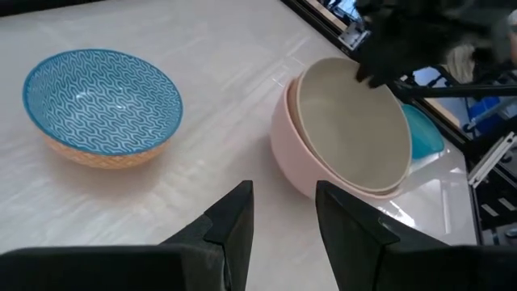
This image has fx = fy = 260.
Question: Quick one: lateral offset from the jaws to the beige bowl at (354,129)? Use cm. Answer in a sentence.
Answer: Measured left/right from the fingertips, the beige bowl at (354,129) sits 12 centimeters to the right.

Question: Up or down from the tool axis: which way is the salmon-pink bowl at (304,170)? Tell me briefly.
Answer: Go down.

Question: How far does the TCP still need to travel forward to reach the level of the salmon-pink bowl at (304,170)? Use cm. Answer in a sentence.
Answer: The salmon-pink bowl at (304,170) lies ahead of the gripper tips, along the gripper axis, by 15 centimeters.

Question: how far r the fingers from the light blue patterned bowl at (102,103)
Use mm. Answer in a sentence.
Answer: From the end effector fingertips to the light blue patterned bowl at (102,103) it is 242 millimeters.

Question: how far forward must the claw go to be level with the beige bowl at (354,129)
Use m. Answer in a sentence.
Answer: The beige bowl at (354,129) lies ahead of the gripper tips, along the gripper axis, by 0.26 meters.

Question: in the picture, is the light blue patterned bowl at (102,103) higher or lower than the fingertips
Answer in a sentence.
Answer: In the picture, the light blue patterned bowl at (102,103) appears higher than the fingertips.

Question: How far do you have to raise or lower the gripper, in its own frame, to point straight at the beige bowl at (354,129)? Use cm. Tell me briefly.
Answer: It's 5 centimeters down in the gripper's frame.

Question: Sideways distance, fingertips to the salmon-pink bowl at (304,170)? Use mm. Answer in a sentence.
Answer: Centering the tool tip on the salmon-pink bowl at (304,170) calls for a sideways translation of 35 millimeters to the right.

